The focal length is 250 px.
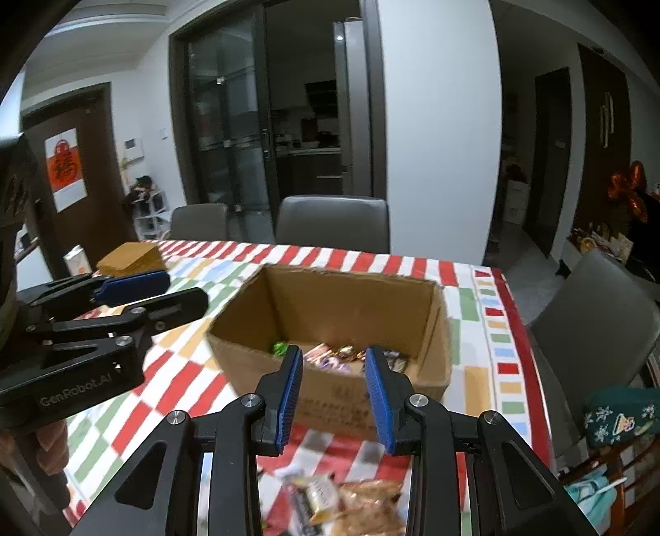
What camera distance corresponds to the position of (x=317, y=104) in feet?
9.53

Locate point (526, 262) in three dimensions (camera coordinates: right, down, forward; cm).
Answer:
(186.6, -20.7, 194.8)

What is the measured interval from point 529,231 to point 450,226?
2.24 m

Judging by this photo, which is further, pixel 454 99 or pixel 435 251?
pixel 435 251

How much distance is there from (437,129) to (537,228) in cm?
230.9

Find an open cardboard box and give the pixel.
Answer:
(437,330)

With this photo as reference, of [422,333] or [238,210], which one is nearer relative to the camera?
[422,333]

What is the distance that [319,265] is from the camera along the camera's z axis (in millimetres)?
629

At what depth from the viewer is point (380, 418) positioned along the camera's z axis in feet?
0.25

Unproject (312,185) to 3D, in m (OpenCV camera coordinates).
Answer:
(-0.308, -1.398, 3.421)

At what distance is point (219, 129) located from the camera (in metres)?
1.45

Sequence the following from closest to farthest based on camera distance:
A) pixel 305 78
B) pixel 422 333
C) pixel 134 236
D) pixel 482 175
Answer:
pixel 422 333, pixel 482 175, pixel 134 236, pixel 305 78

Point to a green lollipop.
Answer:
(279, 347)

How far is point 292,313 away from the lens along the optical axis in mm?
374

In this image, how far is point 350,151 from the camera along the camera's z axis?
145.0 centimetres

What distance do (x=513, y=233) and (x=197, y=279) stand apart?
325.8 centimetres

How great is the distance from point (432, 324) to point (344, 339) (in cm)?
14.2

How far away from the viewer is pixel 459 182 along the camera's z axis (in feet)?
3.68

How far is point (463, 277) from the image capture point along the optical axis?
0.55 meters

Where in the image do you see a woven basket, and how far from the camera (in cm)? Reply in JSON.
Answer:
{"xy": [130, 258], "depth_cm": 57.0}
